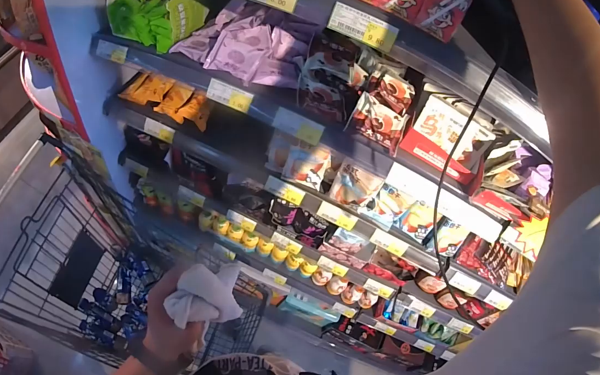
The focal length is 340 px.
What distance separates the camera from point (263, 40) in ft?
1.846

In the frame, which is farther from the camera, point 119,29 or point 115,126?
point 115,126

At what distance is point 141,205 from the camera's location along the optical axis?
3.684 feet

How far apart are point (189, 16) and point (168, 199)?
647mm

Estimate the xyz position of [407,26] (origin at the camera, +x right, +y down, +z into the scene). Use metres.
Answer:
(0.141, -0.201, 0.374)

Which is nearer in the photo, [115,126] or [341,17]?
[341,17]

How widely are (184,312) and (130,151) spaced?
70.9 cm

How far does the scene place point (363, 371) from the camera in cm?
145.2

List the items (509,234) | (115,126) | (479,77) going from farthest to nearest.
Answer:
(115,126) > (509,234) > (479,77)

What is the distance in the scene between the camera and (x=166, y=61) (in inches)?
22.17

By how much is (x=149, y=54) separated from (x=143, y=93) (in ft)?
0.511

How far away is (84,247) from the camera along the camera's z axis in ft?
2.844

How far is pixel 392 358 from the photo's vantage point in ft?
4.364

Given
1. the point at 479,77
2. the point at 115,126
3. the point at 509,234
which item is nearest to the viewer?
the point at 479,77

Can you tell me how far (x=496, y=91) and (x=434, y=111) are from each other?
151 millimetres

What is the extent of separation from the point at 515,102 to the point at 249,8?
0.475 meters

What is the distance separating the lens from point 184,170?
2.794ft

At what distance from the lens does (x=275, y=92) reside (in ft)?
1.841

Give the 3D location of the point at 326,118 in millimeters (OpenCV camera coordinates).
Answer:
(45, -115, 556)

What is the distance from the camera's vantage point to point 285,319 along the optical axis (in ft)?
4.595

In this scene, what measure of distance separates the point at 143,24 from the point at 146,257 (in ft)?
2.837

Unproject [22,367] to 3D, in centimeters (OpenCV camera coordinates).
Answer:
(-117.8, 79.0, 93.1)
